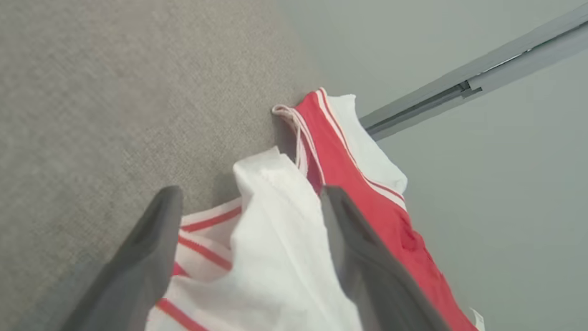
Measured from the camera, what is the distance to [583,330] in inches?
36.52

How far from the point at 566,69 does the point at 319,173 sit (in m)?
0.612

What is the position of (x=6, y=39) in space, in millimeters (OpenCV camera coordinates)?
(-108, -48, 120)

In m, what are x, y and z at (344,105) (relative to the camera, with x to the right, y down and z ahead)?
(0.047, -0.056, 0.339)

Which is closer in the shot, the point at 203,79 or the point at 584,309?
the point at 203,79

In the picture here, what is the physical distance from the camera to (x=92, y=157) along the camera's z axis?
0.429ft

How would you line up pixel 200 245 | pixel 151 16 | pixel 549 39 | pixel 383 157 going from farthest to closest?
pixel 549 39
pixel 383 157
pixel 151 16
pixel 200 245

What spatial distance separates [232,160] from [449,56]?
0.587 m

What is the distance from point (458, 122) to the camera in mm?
721

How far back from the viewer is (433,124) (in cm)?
73.4

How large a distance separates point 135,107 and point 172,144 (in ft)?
0.079

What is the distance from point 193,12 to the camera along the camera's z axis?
0.223m

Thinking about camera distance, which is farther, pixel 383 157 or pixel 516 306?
pixel 516 306

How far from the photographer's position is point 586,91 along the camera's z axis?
641 millimetres

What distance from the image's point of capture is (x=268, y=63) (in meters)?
0.281

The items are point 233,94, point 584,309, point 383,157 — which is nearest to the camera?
point 233,94

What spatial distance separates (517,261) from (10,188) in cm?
99.2

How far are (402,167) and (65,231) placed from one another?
0.749 metres

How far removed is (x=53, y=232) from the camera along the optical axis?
11.2 centimetres

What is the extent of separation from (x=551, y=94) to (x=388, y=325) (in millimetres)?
750

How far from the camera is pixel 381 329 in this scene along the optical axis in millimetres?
69

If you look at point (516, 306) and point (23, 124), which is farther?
point (516, 306)

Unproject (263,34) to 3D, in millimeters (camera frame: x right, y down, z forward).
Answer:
(-27, -110, 297)
